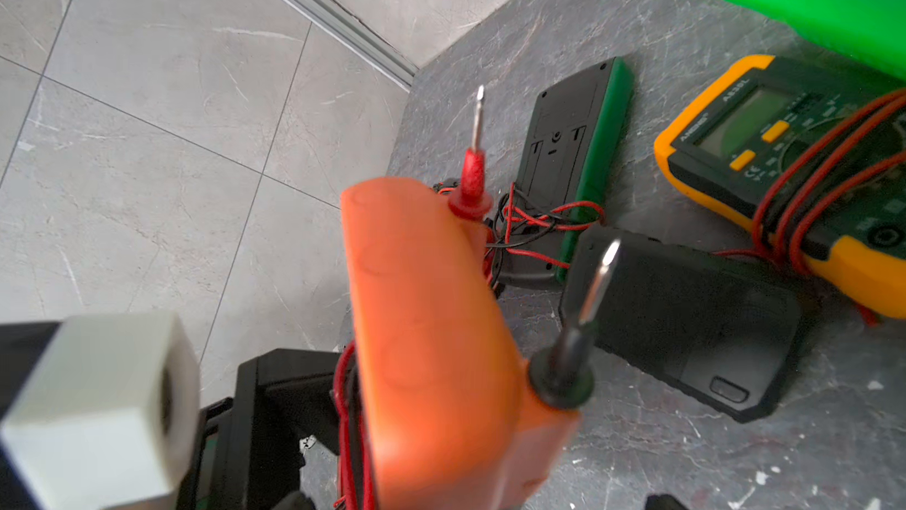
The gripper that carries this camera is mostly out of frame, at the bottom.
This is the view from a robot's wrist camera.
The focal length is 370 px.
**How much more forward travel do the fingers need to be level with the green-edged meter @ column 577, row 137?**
23.8 cm.

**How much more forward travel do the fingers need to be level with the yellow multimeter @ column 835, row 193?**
7.9 cm.

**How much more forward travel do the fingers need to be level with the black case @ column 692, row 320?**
9.1 cm.

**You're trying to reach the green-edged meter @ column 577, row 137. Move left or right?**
Right, as far as I can tell.

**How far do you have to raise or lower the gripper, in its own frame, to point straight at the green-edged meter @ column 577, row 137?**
It's 6.3 cm up in the gripper's frame.

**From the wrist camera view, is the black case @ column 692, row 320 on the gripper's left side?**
no

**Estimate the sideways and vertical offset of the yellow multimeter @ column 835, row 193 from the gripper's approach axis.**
Move 13.0 cm to the right and 5.8 cm up.

